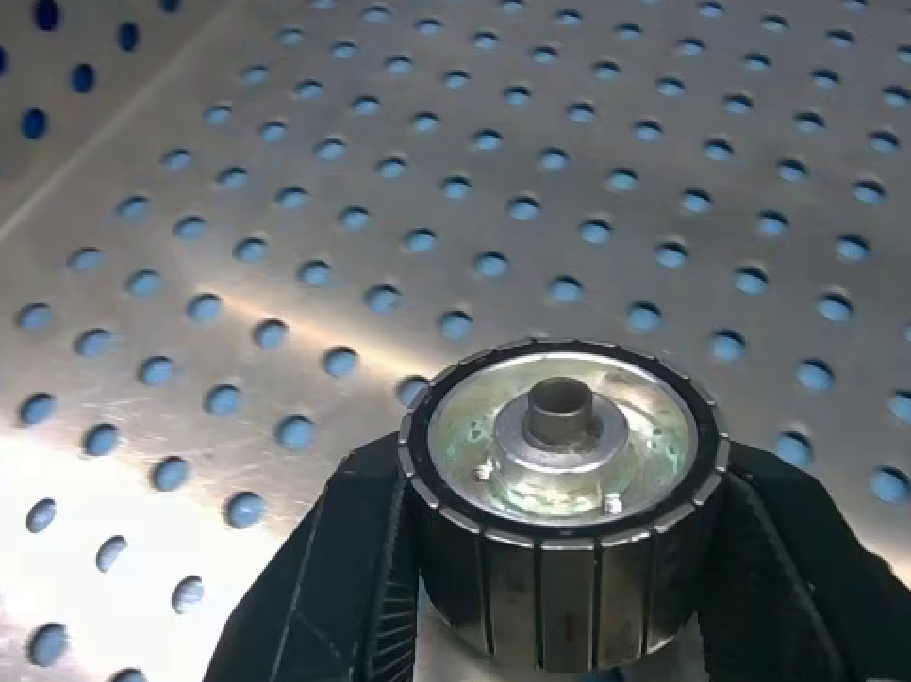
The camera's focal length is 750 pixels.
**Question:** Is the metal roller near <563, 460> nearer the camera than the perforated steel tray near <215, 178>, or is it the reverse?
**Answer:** The metal roller.

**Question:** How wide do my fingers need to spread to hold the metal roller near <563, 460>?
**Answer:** 3.4 centimeters.

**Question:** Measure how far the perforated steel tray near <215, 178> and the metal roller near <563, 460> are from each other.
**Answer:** 12.7 centimeters.

